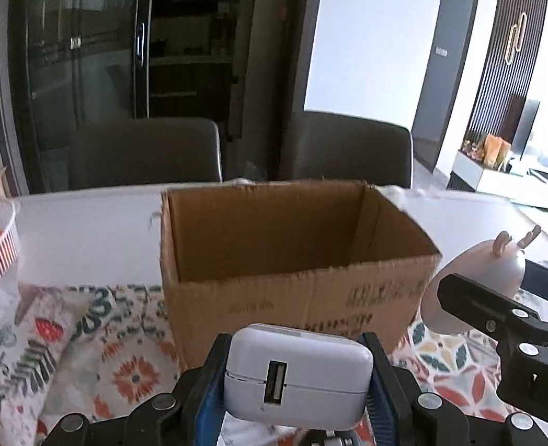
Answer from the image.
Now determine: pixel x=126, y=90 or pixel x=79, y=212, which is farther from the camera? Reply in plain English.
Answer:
Of the two, pixel x=126, y=90 and pixel x=79, y=212, the farther is pixel x=126, y=90.
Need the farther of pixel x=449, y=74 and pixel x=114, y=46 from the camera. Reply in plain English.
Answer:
Looking at pixel x=449, y=74 and pixel x=114, y=46, the one further back is pixel x=449, y=74.
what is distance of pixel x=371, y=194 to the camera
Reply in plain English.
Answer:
Pixel x=371, y=194 appears at a camera distance of 36.0 cm.
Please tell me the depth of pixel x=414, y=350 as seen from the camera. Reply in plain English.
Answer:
The distance from the camera to pixel x=414, y=350 comes out to 34.3 cm.
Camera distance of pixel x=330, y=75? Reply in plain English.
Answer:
The distance between the lens and pixel x=330, y=75 is 134.1 cm.
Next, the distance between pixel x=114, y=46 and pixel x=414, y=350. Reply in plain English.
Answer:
The actual distance between pixel x=114, y=46 and pixel x=414, y=350 is close to 157.8 cm.
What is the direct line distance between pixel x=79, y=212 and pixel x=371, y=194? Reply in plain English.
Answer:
Pixel x=79, y=212 and pixel x=371, y=194 are 52.0 cm apart.
